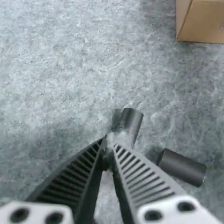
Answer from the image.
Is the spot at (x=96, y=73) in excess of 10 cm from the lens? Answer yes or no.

Yes

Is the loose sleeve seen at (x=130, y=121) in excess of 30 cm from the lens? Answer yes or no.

No

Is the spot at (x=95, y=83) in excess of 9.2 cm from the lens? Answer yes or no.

Yes

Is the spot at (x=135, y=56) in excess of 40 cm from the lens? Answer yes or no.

No

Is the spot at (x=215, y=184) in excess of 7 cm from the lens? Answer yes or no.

Yes

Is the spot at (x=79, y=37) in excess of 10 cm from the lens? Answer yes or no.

Yes

